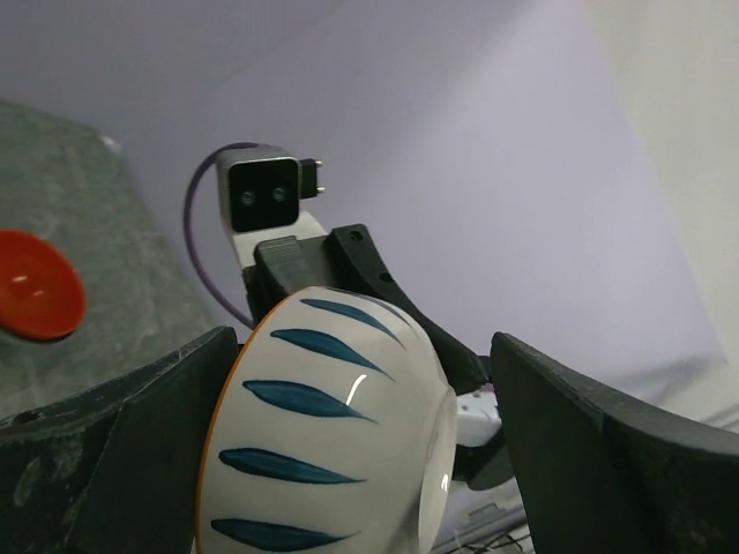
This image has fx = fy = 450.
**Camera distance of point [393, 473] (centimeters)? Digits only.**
11.6

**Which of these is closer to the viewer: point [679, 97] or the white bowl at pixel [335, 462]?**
white bowl at pixel [335, 462]

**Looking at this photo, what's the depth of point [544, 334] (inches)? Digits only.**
31.8

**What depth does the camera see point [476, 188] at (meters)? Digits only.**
0.801

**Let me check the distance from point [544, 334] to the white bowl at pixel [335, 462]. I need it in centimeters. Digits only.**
76.8

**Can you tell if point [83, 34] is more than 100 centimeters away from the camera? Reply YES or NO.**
NO

